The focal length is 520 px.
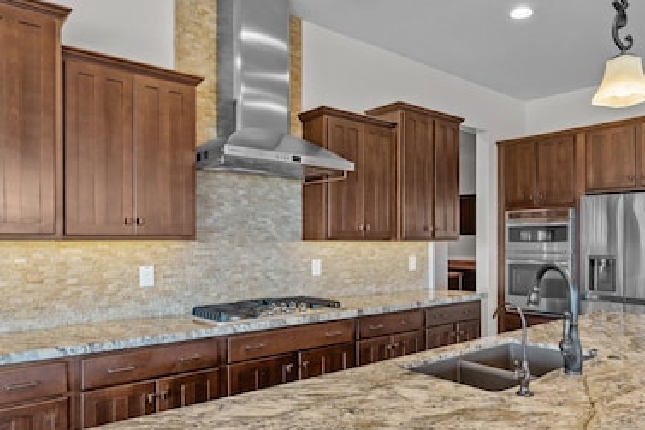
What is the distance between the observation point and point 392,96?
4.47 metres

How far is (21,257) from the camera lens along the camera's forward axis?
2.74 metres

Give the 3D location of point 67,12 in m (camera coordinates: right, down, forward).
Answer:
(-1.14, -0.91, 2.58)

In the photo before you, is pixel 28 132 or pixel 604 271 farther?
pixel 604 271

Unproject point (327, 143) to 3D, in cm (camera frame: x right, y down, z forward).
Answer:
(5, -48, 359)

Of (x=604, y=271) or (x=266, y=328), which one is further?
(x=604, y=271)

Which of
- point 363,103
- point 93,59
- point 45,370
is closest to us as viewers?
point 45,370

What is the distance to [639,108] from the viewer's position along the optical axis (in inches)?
191

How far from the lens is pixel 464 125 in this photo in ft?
17.1

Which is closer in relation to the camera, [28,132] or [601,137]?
[28,132]

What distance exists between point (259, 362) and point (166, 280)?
0.79 metres

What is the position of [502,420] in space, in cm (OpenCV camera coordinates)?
(45, 52, 124)

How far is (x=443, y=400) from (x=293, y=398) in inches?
16.8

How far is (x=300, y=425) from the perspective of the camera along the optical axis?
49.7 inches

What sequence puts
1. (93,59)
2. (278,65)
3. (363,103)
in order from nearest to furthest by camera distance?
(93,59) < (278,65) < (363,103)

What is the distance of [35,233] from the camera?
98.5 inches

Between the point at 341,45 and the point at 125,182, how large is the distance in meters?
2.10

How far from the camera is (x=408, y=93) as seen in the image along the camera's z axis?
4.60m

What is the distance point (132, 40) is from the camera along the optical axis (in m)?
3.18

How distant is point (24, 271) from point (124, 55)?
4.23 ft

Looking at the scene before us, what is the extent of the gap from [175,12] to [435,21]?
177 cm

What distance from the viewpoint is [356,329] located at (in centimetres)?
326

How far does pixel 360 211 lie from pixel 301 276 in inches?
24.8
